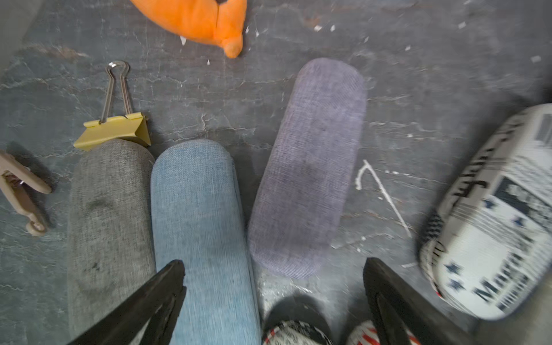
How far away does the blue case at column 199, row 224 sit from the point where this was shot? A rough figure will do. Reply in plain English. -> Along the camera's viewing axis, the blue case at column 199, row 224 is 13 cm out.
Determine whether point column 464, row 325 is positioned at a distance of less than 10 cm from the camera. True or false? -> False.
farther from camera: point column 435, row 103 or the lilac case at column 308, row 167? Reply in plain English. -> Between point column 435, row 103 and the lilac case at column 308, row 167, the one lying at greater depth is point column 435, row 103.
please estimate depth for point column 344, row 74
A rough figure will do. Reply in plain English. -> Point column 344, row 74 lies at roughly 15 cm from the camera.
